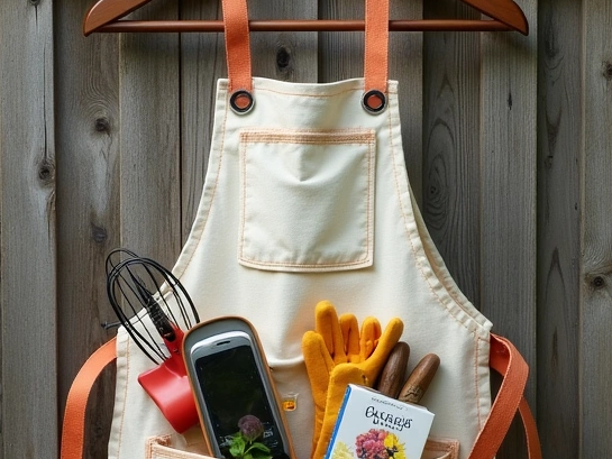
Find the real distance, not the image one, between the mobile phone located at (237, 394) and the seed packet located at (376, 431). In meters, please. Tell me briefly.
Roughly 0.14 m.
So how far away from us is the yellow leather glove located at (339, 355) in this picture? In meters, please. Tell me briefly.
Maybe 1.35 m.
Depth to the seed packet, please. In meters, please. Tell me briefly.
Maybe 1.31 m.
